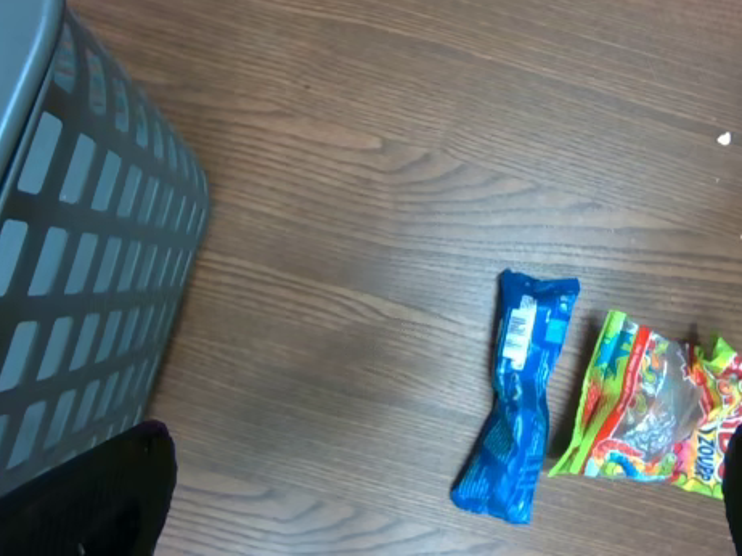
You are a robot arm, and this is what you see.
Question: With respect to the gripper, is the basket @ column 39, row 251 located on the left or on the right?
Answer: left

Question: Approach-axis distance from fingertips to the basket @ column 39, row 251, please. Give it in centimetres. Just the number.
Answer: 10.4

